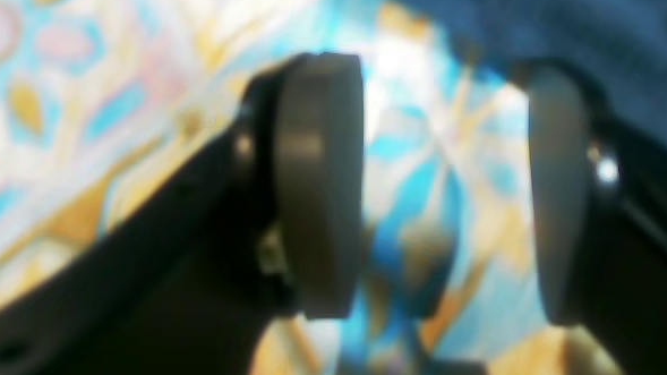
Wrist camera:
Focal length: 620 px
[INFO] range delta the spot at pixel (489, 85) minus the spot at pixel (597, 118) (cm): 4.6
[INFO] camera proximity the spot at pixel (285, 0) vs the spot at pixel (39, 6): spot at pixel (285, 0)
[INFO] depth to the spot at pixel (610, 332) (cm): 8.5
[INFO] the spot at pixel (267, 228) camera depth (cm): 9.3
[INFO] camera-to-spot at pixel (300, 148) distance (cm): 8.8
[INFO] the spot at pixel (285, 0) → the spot at pixel (489, 85) length (cm): 5.3
